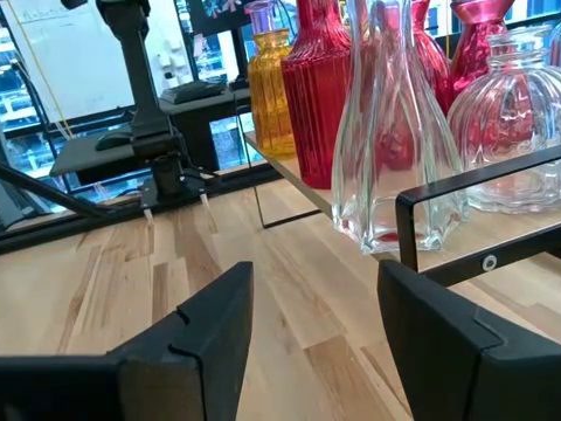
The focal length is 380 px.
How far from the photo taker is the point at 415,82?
154mm

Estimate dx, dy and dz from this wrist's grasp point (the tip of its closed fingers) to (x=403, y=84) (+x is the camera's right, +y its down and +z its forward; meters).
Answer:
(0.039, -0.070, 0.044)

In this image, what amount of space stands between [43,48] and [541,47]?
3.575 metres

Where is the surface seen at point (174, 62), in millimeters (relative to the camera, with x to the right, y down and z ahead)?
(-893, -1250, 3210)

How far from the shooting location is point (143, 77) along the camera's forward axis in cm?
67.6

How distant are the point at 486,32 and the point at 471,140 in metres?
0.116

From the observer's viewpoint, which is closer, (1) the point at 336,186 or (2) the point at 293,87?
(1) the point at 336,186

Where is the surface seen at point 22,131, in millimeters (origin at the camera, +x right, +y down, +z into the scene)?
(-2134, -654, 3129)

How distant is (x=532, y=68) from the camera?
0.182 meters

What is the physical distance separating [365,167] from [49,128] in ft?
11.912

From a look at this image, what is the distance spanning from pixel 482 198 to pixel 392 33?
0.290 ft

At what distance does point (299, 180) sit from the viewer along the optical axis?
0.297 meters

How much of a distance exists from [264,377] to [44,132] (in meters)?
3.539

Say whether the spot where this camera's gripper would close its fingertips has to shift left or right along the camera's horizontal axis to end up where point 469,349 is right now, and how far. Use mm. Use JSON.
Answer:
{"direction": "right", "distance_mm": 21}

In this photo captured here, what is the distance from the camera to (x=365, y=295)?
385 mm

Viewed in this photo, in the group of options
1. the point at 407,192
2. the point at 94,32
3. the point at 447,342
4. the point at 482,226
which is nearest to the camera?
the point at 447,342

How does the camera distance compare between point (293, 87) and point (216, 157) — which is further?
point (216, 157)

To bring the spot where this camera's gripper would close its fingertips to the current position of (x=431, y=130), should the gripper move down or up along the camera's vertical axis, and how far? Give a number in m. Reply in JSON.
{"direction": "up", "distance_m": 0.053}

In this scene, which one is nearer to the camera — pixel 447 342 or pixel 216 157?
pixel 447 342

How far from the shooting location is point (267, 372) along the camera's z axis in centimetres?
31.5

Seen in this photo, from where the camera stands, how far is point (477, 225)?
177 mm

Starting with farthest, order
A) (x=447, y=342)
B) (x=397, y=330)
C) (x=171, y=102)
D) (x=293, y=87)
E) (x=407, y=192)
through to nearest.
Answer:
(x=171, y=102) > (x=293, y=87) > (x=407, y=192) > (x=397, y=330) > (x=447, y=342)

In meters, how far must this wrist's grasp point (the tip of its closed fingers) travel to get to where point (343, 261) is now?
0.350

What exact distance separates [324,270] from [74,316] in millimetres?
301

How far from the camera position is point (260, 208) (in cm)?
65.1

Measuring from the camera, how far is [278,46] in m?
0.336

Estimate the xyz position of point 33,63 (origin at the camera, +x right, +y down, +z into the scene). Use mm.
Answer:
(-1937, -1150, 2961)
